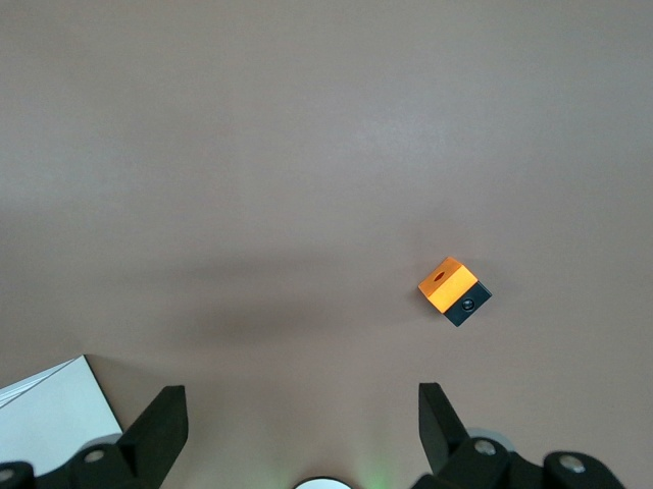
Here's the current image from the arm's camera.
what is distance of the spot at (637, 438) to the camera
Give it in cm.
68.4 cm
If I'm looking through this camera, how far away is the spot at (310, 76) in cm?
60.6 cm
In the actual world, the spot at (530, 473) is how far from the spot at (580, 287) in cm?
65.6 cm
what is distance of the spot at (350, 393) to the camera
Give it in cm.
68.4 cm
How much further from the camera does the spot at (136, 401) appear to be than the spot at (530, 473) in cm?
59.3 cm
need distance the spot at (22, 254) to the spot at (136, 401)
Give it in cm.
31.7 cm
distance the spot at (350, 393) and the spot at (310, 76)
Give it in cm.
52.8 cm
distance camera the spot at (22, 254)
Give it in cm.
65.6 cm
